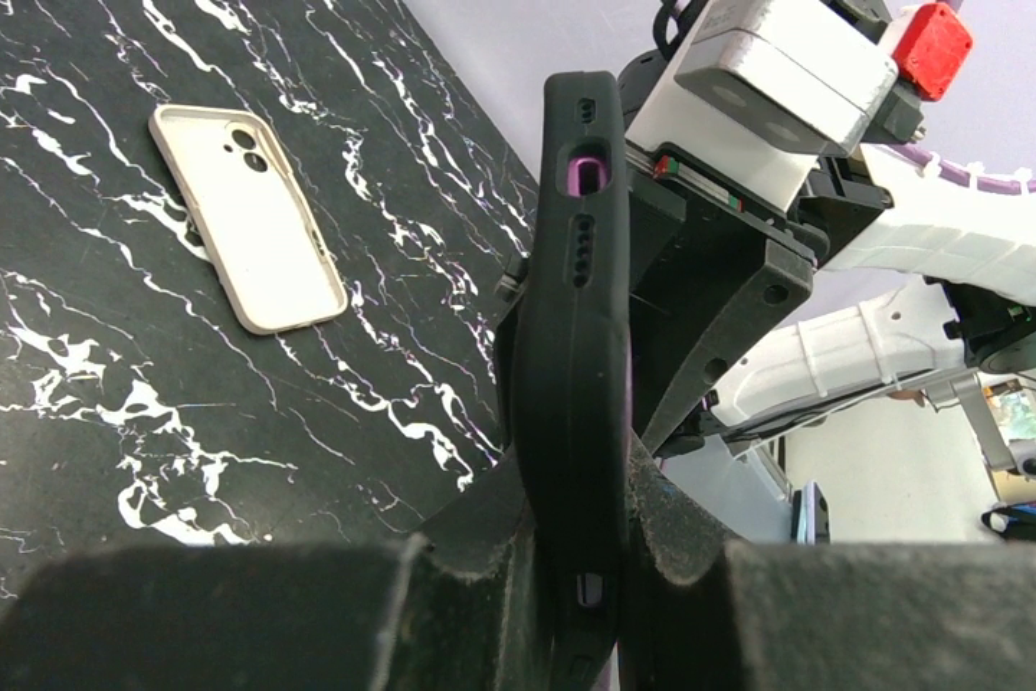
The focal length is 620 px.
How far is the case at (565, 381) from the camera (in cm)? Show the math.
True size ≈ 1.3 cm
Endpoints: (511, 381), (630, 381)
Apparent size = 630 − 511 = 119 px
Depth = focal length × true size / apparent size = 620 × 1.3 / 119 = 6.8 cm
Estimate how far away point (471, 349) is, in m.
0.530
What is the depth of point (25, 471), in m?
0.267
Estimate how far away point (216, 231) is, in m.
0.376
